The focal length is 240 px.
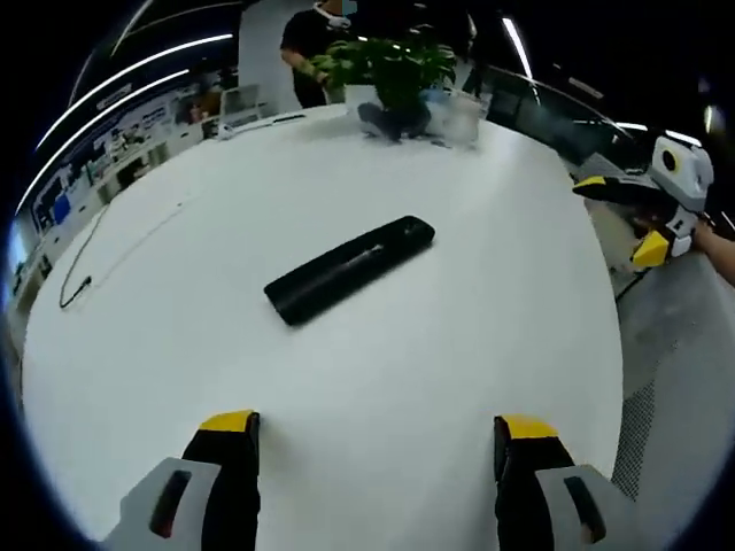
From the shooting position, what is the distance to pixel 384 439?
11.9cm

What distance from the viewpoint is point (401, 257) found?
0.201 metres

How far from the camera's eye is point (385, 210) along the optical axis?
25.5 centimetres

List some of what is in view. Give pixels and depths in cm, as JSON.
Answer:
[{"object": "black remote control", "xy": [348, 268], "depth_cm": 17.9}, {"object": "white table", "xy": [459, 344], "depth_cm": 15.9}]

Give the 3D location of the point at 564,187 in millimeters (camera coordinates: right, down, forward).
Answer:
(463, -277, 439)

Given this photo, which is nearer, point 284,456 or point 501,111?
point 284,456

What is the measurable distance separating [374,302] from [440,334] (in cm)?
5.2

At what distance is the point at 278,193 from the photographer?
27.3cm

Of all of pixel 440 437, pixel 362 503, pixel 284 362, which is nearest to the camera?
pixel 362 503

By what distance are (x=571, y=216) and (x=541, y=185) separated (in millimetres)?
118

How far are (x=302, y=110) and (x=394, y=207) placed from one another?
0.928 metres

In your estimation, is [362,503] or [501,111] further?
[501,111]

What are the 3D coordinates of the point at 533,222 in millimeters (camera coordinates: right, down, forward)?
(213, -105, 281)

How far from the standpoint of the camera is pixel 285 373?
0.137m

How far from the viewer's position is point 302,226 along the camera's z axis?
0.228 m

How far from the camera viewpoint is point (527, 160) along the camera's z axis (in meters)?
0.535

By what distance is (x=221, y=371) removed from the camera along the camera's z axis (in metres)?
0.132

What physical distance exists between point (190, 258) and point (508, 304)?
0.309 m
